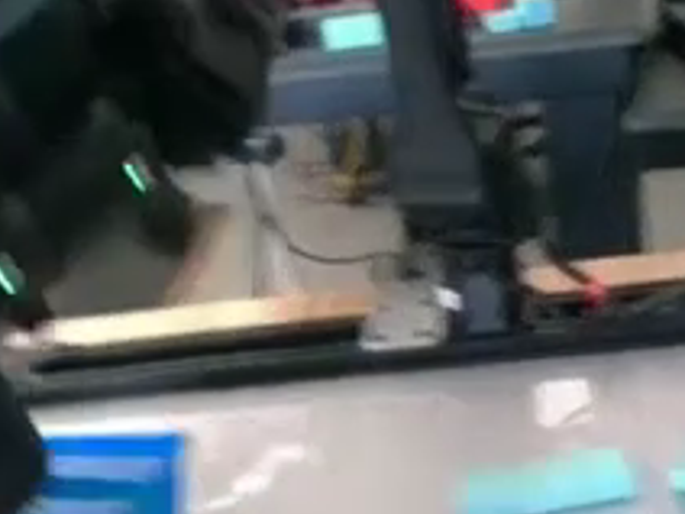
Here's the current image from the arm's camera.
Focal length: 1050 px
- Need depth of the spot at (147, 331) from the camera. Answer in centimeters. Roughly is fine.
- The depth is 83 centimeters.
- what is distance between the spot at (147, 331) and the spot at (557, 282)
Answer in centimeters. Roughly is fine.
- About 32 centimeters, straight-line.
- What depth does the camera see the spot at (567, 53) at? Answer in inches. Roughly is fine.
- 39 inches, roughly.
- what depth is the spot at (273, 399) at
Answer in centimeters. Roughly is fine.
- I'd say 70 centimeters.
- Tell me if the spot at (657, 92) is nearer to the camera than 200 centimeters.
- Yep.
